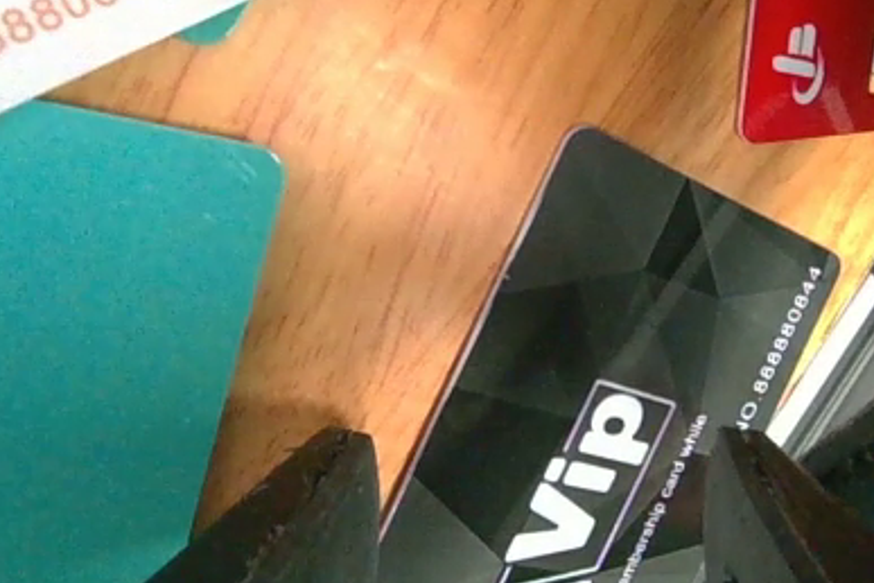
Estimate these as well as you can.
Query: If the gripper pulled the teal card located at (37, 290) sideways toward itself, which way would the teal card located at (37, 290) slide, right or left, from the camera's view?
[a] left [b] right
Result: [b] right
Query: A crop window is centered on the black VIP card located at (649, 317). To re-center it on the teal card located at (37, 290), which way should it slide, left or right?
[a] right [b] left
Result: [b] left
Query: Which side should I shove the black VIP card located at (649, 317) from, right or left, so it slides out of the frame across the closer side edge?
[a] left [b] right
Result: [a] left
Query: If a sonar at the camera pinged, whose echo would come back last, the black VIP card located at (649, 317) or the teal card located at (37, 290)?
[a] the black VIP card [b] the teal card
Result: [a] the black VIP card
